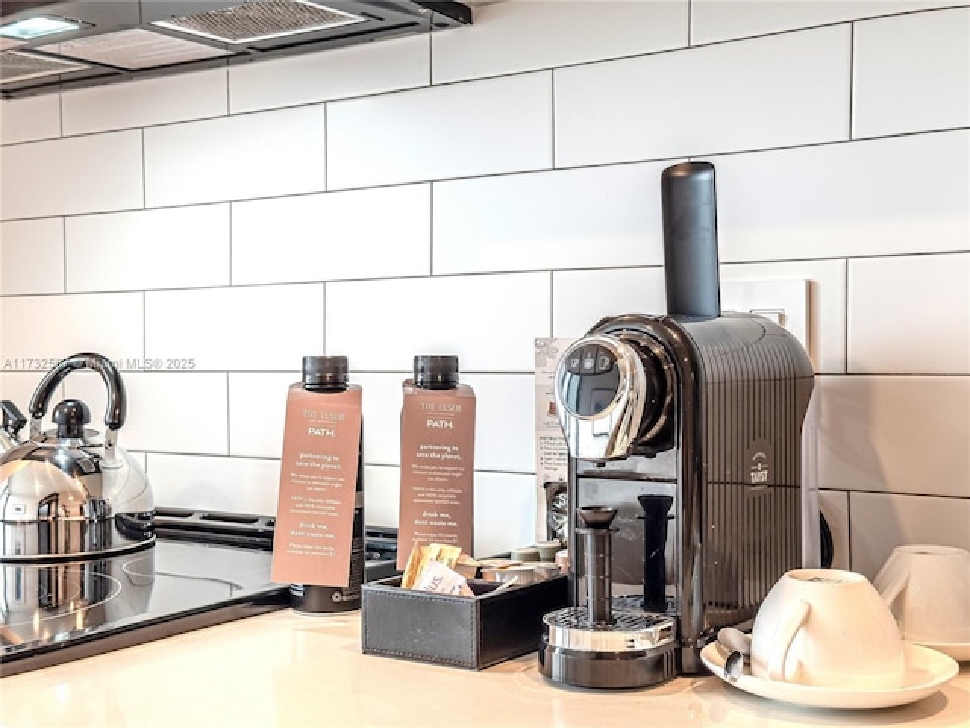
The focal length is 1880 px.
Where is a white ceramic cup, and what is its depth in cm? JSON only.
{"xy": [828, 633], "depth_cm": 118.6}
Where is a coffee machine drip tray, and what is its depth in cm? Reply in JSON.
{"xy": [608, 648], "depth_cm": 122.8}
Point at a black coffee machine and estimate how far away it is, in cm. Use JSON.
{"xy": [676, 467], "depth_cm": 125.1}
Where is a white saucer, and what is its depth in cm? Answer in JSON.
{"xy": [816, 696], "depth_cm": 116.9}
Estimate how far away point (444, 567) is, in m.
1.339
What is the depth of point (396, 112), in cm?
172.3
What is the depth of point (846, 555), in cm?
147.3
